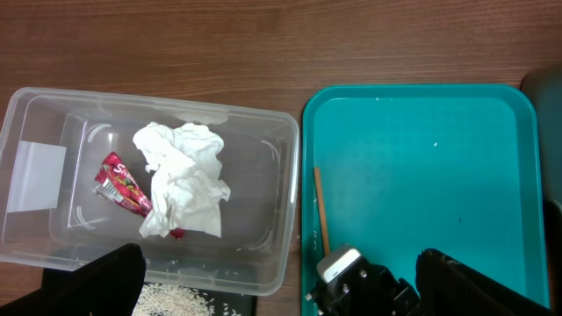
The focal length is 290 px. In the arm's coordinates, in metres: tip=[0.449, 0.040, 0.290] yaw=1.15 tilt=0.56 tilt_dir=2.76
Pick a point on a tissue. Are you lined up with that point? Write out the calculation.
Tissue: pixel (180, 149)
Spot straight below the gripper: (285, 212)
Offset right in the picture ≈ -0.131 m
Offset up in the picture ≈ 0.071 m
Picture right, in the arm's axes = (cos(yaw), sin(yaw)) = (cos(1.15), sin(1.15)) = (0.408, 0.913)
Picture up, in the arm's axes = (-sin(yaw), cos(yaw)) = (-0.913, 0.408)
Move = offset right × picture right + offset up × picture up = -0.131 × (0.408, 0.913) + 0.071 × (-0.913, 0.408) = (-0.118, -0.091) m
New position = tip + move = (0.449, 0.040) + (-0.118, -0.091) = (0.331, -0.051) m
Length of the move = √((-0.118)² + (-0.091)²) = 0.149 m
Lined up (within 0.02 m)? 0.149 ≥ 0.02, so no
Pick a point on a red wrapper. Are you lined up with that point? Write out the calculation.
Red wrapper: pixel (118, 189)
Spot straight below the gripper: (285, 212)
Offset right in the picture ≈ -0.210 m
Offset up in the picture ≈ 0.021 m
Picture right, in the arm's axes = (cos(yaw), sin(yaw)) = (cos(1.15), sin(1.15)) = (0.408, 0.913)
Picture up, in the arm's axes = (-sin(yaw), cos(yaw)) = (-0.913, 0.408)
Move = offset right × picture right + offset up × picture up = -0.210 × (0.408, 0.913) + 0.021 × (-0.913, 0.408) = (-0.105, -0.183) m
New position = tip + move = (0.449, 0.040) + (-0.105, -0.183) = (0.344, -0.143) m
Length of the move = √((-0.105)² + (-0.183)²) = 0.211 m
Lined up (within 0.02 m)? 0.211 ≥ 0.02, so no
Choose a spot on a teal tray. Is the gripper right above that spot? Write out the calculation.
Teal tray: pixel (422, 150)
Spot straight below the gripper: (285, 212)
Offset right in the picture ≈ 0.183 m
Offset up in the picture ≈ 0.075 m
Picture right, in the arm's axes = (cos(yaw), sin(yaw)) = (cos(1.15), sin(1.15)) = (0.408, 0.913)
Picture up, in the arm's axes = (-sin(yaw), cos(yaw)) = (-0.913, 0.408)
Move = offset right × picture right + offset up × picture up = 0.183 × (0.408, 0.913) + 0.075 × (-0.913, 0.408) = (0.006, 0.198) m
New position = tip + move = (0.449, 0.040) + (0.006, 0.198) = (0.455, 0.238) m
Length of the move = √(0.006² + 0.198²) = 0.198 m
Lined up (within 0.02 m)? 0.198 ≥ 0.02, so no
